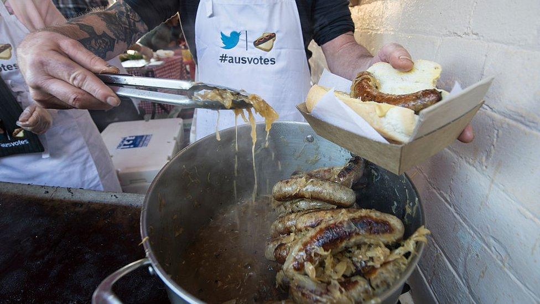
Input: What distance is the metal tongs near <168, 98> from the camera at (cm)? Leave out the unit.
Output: 40.9
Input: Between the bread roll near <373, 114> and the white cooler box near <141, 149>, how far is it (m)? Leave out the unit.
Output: 0.845
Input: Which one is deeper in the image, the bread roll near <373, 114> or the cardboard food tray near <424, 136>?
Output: bread roll
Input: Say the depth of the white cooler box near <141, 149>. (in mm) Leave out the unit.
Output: 1049
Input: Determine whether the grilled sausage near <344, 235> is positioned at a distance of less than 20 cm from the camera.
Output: no
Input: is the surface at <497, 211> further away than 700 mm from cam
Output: no
